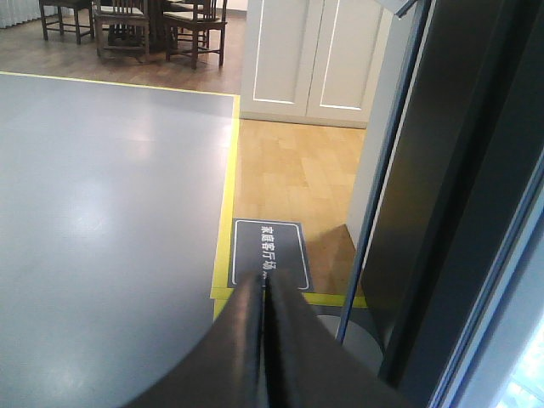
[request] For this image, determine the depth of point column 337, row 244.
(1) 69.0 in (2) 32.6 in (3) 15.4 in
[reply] 1
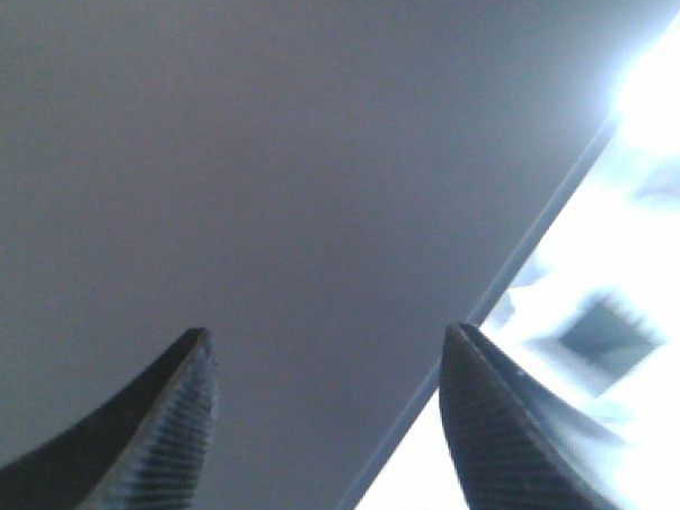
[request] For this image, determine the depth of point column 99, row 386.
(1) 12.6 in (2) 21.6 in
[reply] 1
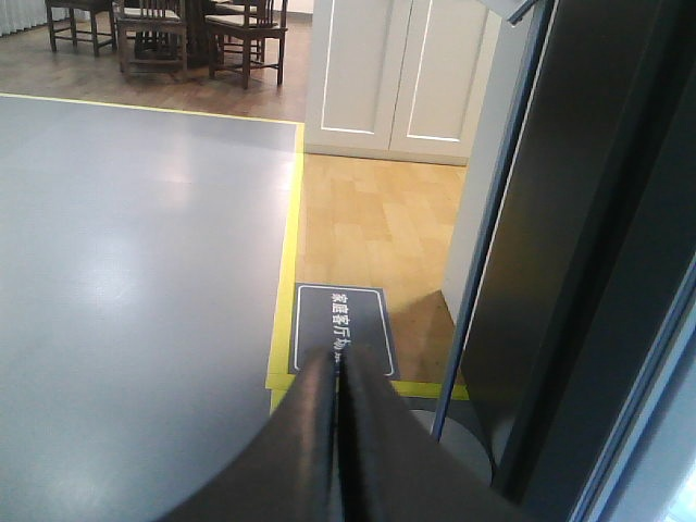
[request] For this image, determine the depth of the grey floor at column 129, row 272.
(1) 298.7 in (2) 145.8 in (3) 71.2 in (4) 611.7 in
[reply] 3
